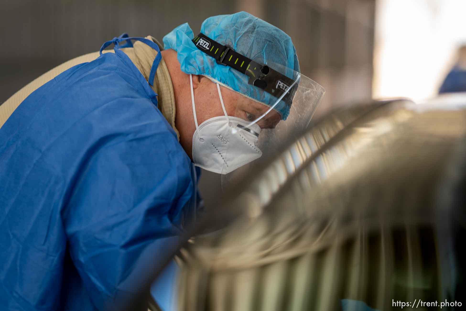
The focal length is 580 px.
**How far away from the viewer does the black headlamp strap at <246, 67> sit? Answer in cm.**
87.4 centimeters.

**What distance separates the clear face shield at <254, 111> from the camera? Answer in cm.**
91.3 centimeters.

**Depth reading at the blue surgical cap? Answer in cm.**
88.1 centimeters.

**How far away from the viewer does the mask ear loop at <194, 108> sit? Answer in cm.**
90.0 centimeters.

**Compared with the spot at <446, 155>, is the spot at <35, 193> farther from the camera?**
Yes.

**Estimate the distance between the camera and the spot at <440, 179>. Answer in cm.**
47.1 centimeters.

